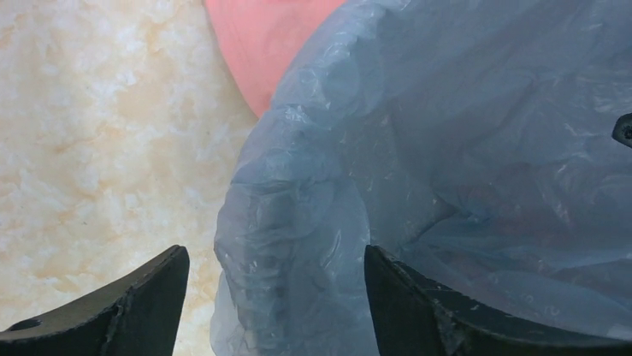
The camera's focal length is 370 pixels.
<question>Hey, is the trash bag seen at <431, 150> within 0.4 m of your fingertips right now? Return JSON.</question>
<answer>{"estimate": true}</answer>
